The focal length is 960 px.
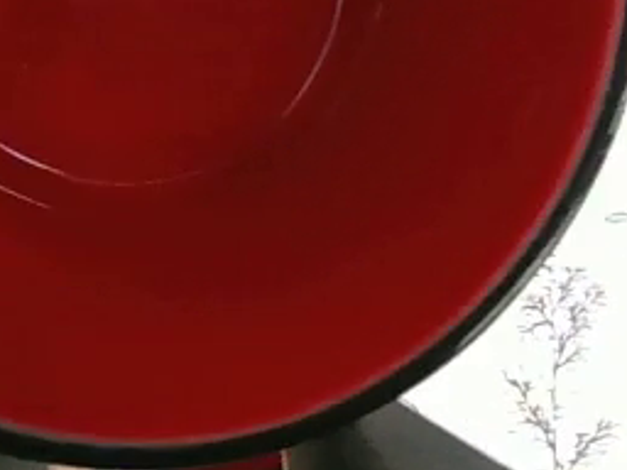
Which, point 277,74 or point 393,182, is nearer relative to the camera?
point 393,182

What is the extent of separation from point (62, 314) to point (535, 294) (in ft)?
0.377

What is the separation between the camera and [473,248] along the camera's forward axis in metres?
0.100

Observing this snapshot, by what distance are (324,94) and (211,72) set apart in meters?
0.016

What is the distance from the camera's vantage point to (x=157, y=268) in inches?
4.50

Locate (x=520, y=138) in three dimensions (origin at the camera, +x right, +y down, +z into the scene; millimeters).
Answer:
(21, -10, 102)

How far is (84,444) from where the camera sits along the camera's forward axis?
0.297ft

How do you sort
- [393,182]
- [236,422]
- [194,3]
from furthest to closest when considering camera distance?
[194,3] → [393,182] → [236,422]

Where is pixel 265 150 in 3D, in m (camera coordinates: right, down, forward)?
(-0.007, -0.012, 0.133)

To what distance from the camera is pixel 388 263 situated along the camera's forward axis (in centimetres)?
10.5

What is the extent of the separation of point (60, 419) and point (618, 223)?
0.436 feet

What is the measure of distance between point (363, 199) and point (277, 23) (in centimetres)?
3.5

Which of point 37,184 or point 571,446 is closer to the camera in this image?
point 37,184

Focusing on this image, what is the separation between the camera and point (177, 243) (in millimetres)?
119

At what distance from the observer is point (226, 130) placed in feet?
0.443

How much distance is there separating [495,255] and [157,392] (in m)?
0.036

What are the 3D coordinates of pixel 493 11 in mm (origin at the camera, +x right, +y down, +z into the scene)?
(20, -25, 109)

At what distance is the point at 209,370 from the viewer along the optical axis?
3.90 inches

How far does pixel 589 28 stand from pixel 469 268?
2.6 centimetres

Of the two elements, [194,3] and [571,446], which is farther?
[571,446]

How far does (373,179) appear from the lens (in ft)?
0.382

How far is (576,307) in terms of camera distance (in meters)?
0.197

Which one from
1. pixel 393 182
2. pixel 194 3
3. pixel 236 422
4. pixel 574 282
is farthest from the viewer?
pixel 574 282
